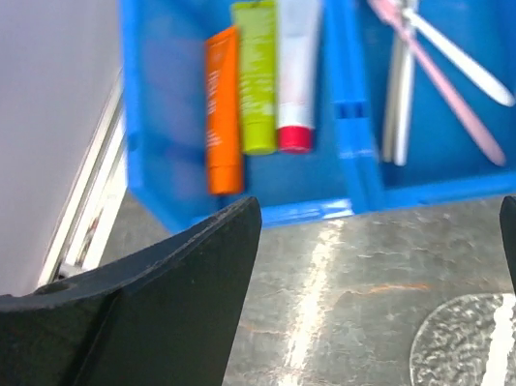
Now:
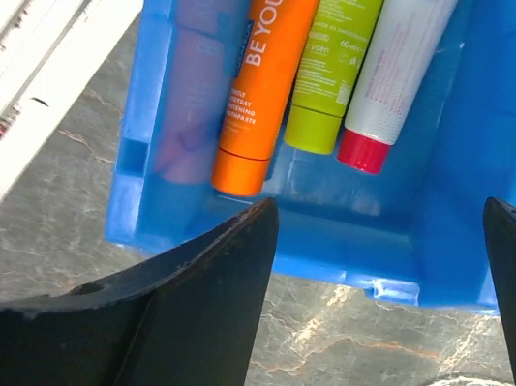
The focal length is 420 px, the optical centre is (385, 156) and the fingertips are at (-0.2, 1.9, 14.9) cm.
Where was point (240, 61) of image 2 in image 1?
[205, 116]
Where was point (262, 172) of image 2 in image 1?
[239, 175]
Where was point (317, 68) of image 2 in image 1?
[247, 100]
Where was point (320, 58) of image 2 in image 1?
[248, 94]
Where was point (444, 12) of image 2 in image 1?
[312, 39]
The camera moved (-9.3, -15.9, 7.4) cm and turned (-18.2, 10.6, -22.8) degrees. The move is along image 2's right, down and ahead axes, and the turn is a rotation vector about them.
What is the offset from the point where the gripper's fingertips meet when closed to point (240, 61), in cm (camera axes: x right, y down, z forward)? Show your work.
Match in image 1: (205, 116)
Lens distortion: small
Without the rotation = (205, 116) rotated by (18.2, -10.6, 22.8) degrees = (143, -141)
Shift in y = -141 - 61 = -202 px
Pixels from centre = -141 - 156 = -297 px
Depth = (focal length * move down - pixels from centre * move ahead) / shift = (420 * (-15.9) - (-297) * 7.4) / (-202) = (-6678 - (-2197.8)) / (-202) = -4480.2 / (-202) = 22.2 cm
Right of the camera = (x - centre x) * depth / focal length = (240 - 385) * 22.2 / 420 = -7.7 cm
Down from the camera = (y - centre y) * depth / focal length = (61 - 156) * 22.2 / 420 = -5.0 cm
Offset = (right, down, depth) - fingertips = (-7.7, -5.0, 22.2) - (-0.2, 1.9, 14.9) = (-7.5, -6.9, 7.3) cm
Would the fingertips close on that exact spot? no
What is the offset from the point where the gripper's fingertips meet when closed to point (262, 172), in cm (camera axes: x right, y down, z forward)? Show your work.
Match in image 1: (239, 175)
Lens distortion: small
Without the rotation = (239, 175) rotated by (18.2, -10.6, 22.8) degrees = (167, -49)
Shift in y = -49 - 172 = -221 px
Pixels from centre = -49 - 156 = -205 px
Depth = (focal length * move down - pixels from centre * move ahead) / shift = (420 * (-15.9) - (-205) * 7.4) / (-221) = (-6678 - (-1517)) / (-221) = -5161 / (-221) = 23.4 cm
Right of the camera = (x - centre x) * depth / focal length = (262 - 385) * 23.4 / 420 = -6.9 cm
Down from the camera = (y - centre y) * depth / focal length = (172 - 156) * 23.4 / 420 = 0.9 cm
Offset = (right, down, depth) - fingertips = (-6.9, 0.9, 23.4) - (-0.2, 1.9, 14.9) = (-6.7, -1.0, 8.5) cm
Would the fingertips close on that exact spot? no
